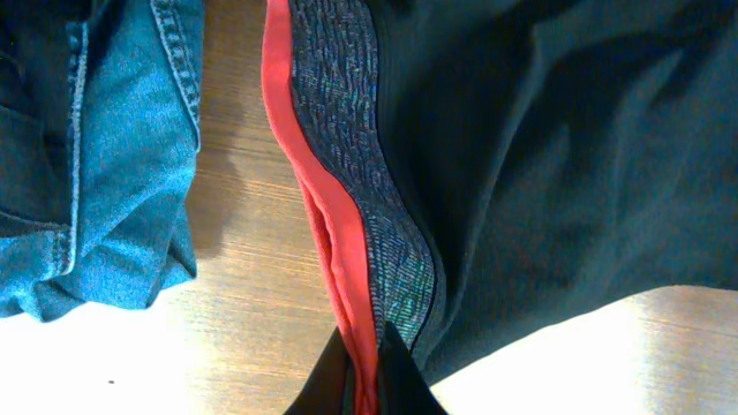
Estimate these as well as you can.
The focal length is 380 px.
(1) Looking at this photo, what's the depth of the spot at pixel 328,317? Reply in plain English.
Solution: I'd say 29.0 centimeters.
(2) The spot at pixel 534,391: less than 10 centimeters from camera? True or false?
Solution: False
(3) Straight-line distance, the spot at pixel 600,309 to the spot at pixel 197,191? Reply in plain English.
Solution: 31.8 centimeters or so.
